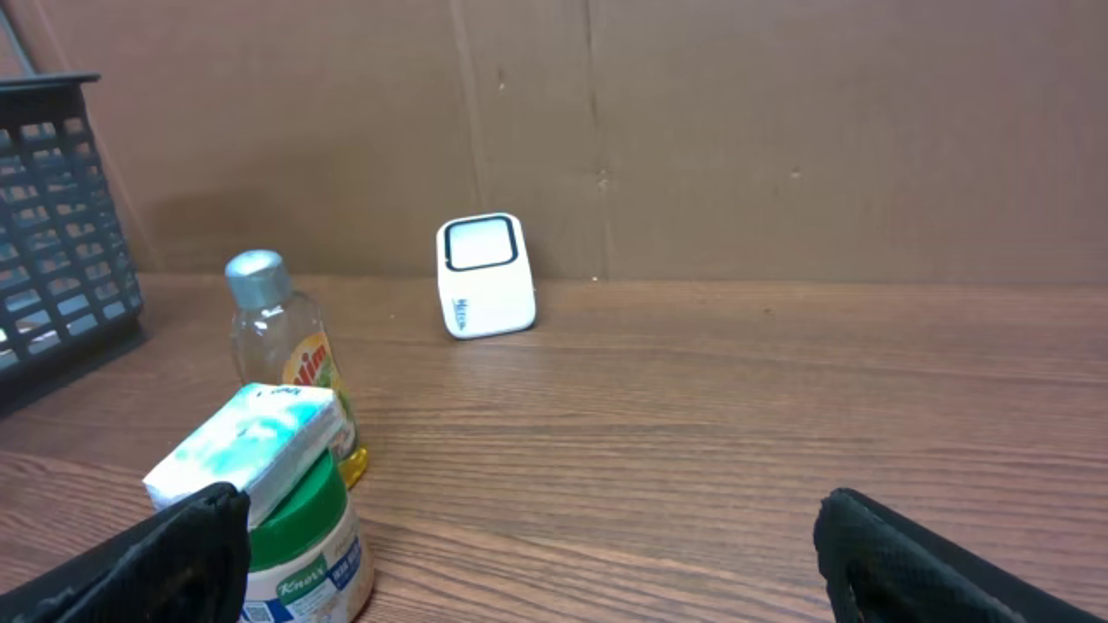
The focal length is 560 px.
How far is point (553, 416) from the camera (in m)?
0.423
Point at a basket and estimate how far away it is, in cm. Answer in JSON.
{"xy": [71, 296], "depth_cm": 55.0}
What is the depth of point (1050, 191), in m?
0.479
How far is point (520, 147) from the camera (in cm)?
61.7
